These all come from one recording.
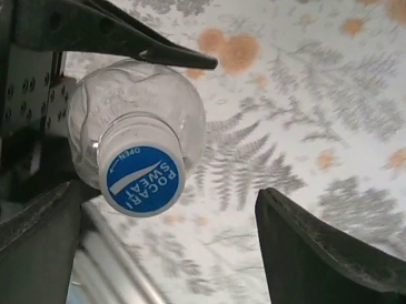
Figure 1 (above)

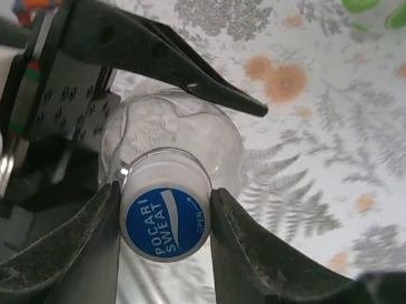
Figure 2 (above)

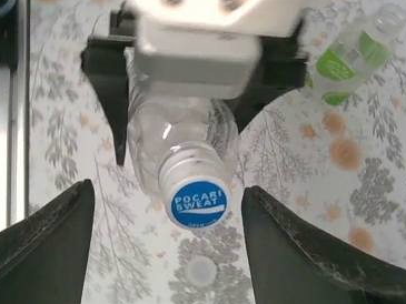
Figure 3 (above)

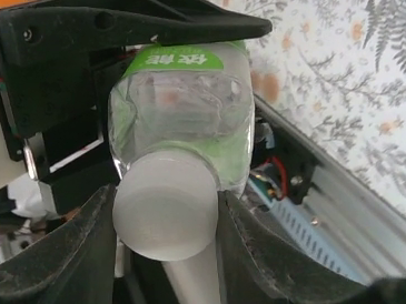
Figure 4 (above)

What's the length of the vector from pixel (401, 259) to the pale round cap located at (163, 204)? About 0.352 meters
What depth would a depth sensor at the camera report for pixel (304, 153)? About 0.510 meters
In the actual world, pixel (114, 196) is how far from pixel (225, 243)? About 0.036 meters
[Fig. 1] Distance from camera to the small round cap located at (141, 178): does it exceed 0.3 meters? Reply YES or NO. NO
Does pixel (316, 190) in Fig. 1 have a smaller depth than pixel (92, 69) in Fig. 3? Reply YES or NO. NO
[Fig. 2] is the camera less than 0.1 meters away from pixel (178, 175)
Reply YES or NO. NO
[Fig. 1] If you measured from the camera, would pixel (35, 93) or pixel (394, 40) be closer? Pixel (35, 93)
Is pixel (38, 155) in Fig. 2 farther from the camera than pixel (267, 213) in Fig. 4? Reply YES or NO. NO
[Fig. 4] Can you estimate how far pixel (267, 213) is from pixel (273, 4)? About 0.280 meters
